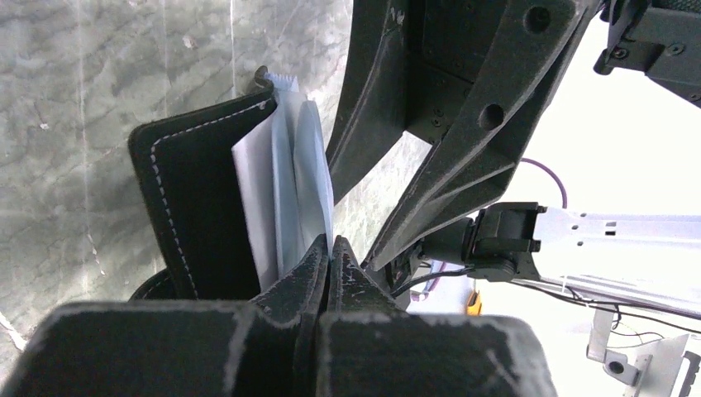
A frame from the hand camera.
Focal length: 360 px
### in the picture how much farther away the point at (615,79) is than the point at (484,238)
That's about 10.7 cm.

